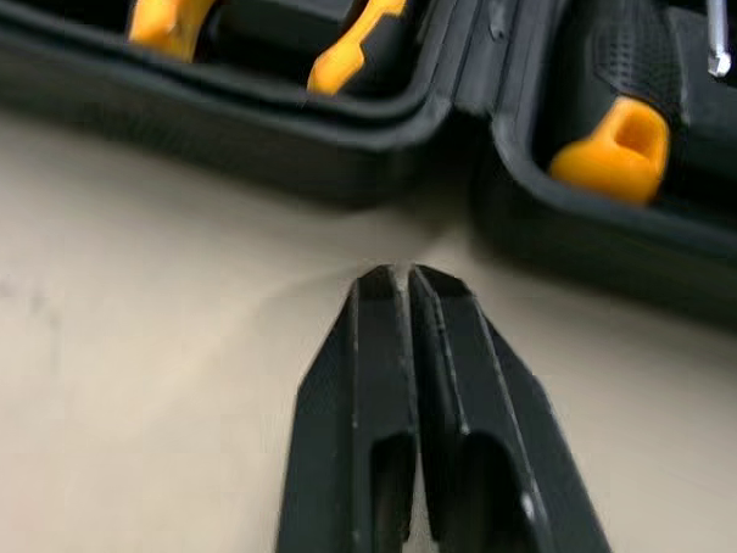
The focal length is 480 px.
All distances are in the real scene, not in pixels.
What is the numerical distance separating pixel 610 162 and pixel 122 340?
102mm

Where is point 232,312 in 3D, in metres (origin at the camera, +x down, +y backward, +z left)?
(0.007, -0.100, 0.029)

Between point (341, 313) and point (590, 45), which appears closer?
point (341, 313)

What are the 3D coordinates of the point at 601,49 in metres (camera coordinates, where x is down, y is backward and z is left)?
(-0.048, -0.099, -0.049)

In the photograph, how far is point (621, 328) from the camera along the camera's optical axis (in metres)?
0.10

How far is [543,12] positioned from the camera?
0.10m

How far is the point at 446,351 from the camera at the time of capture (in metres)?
0.06

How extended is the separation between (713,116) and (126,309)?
0.13 m

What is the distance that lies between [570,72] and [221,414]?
0.333ft

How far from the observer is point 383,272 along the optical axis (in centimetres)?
8.5

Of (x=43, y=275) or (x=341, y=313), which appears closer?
(x=341, y=313)

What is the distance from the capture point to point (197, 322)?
99 millimetres

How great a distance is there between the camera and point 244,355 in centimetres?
9.7

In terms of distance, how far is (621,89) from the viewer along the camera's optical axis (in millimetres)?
92

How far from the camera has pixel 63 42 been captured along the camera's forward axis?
9.2 centimetres

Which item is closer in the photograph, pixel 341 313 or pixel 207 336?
pixel 341 313

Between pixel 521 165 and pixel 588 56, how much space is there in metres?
0.04

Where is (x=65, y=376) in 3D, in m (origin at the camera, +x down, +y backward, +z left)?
(0.020, -0.094, 0.060)

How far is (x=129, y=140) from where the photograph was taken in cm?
11.1

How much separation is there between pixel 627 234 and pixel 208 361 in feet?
0.27

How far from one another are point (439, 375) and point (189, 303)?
0.06 metres
